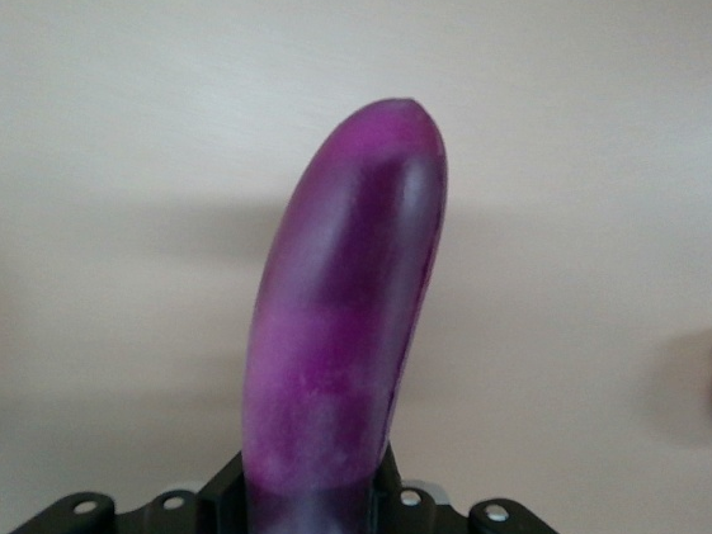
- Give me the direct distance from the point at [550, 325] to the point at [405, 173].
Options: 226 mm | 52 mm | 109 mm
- 226 mm
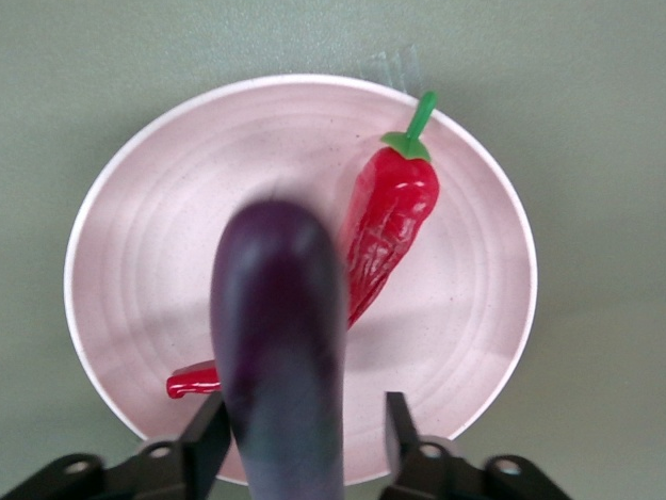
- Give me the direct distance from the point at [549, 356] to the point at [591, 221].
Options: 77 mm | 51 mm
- 77 mm
